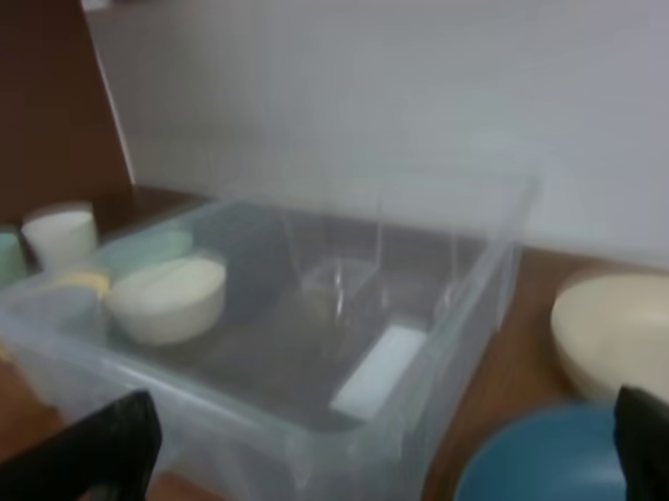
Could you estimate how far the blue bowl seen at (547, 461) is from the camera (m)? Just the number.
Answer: 0.268
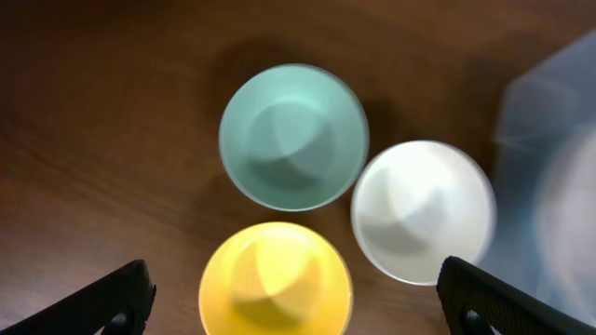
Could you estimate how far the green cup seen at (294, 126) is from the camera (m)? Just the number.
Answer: 0.293
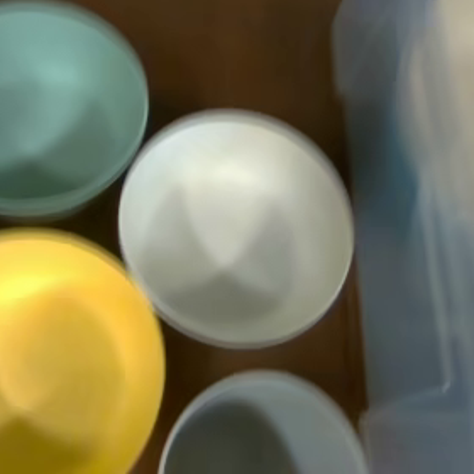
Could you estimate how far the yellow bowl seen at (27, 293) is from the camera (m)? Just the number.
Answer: 0.277
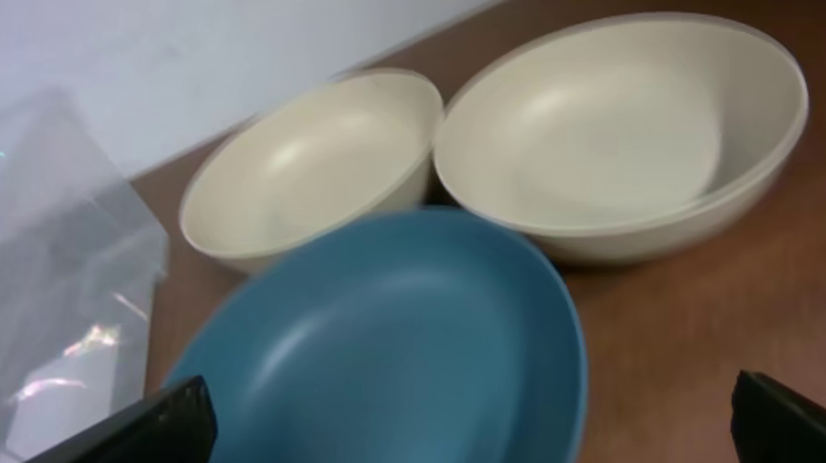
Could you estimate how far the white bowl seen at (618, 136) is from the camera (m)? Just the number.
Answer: 0.349
